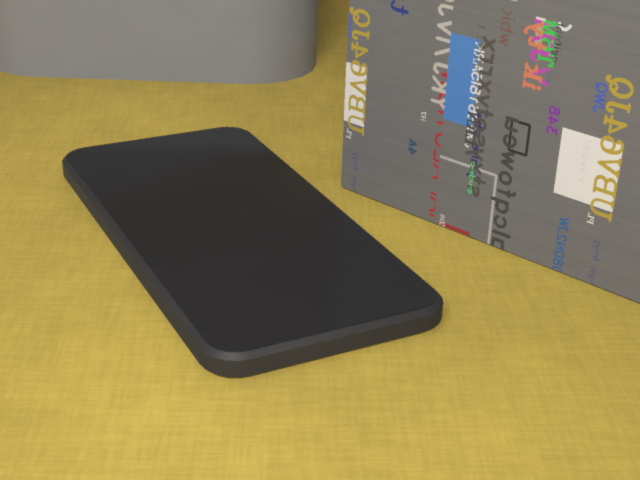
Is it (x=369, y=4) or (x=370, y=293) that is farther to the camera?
(x=369, y=4)

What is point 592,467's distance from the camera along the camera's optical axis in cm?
26.0

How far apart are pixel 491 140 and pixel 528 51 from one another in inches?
1.27

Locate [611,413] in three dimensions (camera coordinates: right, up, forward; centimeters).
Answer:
(7.4, -4.4, 28.0)

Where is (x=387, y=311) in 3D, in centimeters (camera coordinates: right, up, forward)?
(1.9, -2.0, 30.5)

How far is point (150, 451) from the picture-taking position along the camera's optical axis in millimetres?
260

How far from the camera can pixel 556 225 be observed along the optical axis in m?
0.340

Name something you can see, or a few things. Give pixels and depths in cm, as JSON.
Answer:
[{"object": "phone", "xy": [246, 252], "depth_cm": 33.3}]

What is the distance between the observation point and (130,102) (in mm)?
469

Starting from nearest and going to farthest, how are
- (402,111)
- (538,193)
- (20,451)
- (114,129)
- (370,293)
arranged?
1. (20,451)
2. (370,293)
3. (538,193)
4. (402,111)
5. (114,129)

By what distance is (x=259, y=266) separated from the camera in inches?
12.83

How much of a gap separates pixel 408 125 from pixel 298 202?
4.5 cm

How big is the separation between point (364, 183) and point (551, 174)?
0.076 m

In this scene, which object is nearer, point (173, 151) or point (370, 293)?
point (370, 293)

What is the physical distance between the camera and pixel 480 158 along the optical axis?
0.351 metres

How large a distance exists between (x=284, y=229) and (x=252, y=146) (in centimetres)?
6.9

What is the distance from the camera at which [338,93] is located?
488 millimetres

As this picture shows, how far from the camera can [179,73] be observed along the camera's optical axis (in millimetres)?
493
